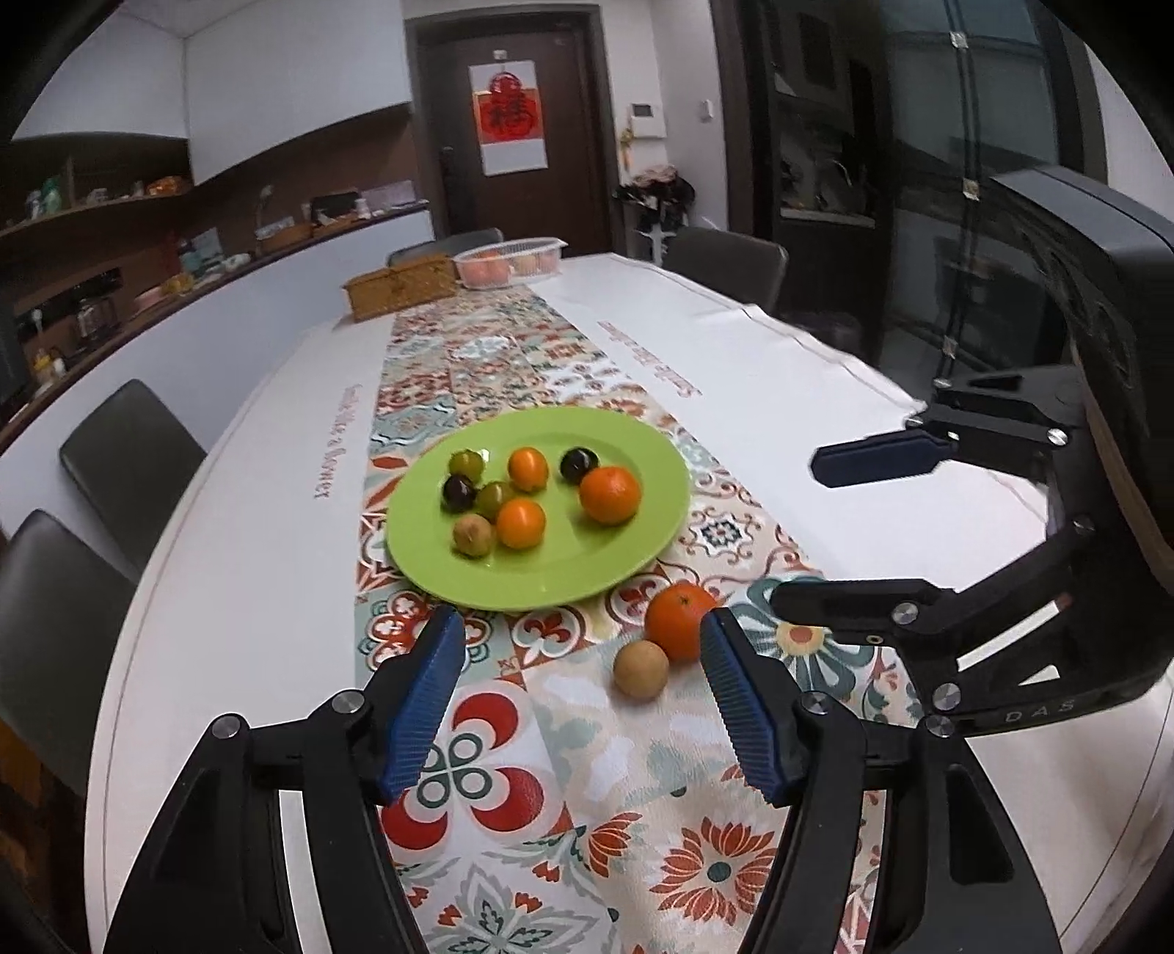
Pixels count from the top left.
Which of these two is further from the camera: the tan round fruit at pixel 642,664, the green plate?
the green plate
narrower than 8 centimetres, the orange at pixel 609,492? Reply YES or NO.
YES
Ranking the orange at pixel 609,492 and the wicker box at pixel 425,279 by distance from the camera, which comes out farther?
the wicker box
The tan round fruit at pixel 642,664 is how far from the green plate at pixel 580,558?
9.0 centimetres
